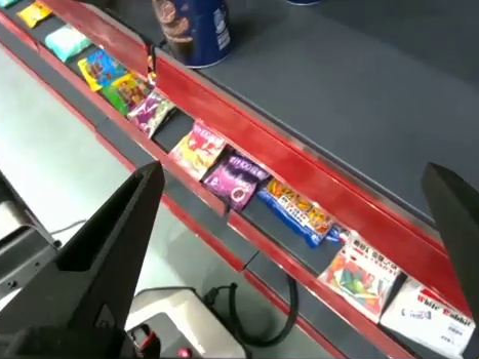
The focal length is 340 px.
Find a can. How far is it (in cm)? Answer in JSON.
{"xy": [192, 20], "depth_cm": 28.1}
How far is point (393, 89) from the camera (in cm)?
29.7
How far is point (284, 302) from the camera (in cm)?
100.1
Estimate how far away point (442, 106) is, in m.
0.285
